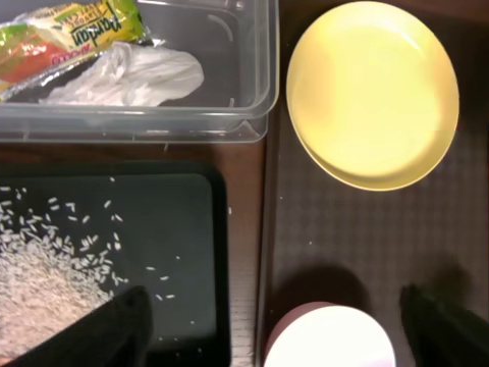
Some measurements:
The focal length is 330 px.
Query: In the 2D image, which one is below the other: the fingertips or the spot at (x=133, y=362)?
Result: The spot at (x=133, y=362).
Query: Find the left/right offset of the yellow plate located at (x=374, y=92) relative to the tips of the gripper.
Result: Right by 10.3 cm.
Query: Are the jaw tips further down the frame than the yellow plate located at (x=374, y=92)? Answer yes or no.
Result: Yes.
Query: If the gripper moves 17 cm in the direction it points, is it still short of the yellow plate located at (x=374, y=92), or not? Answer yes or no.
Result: Yes.
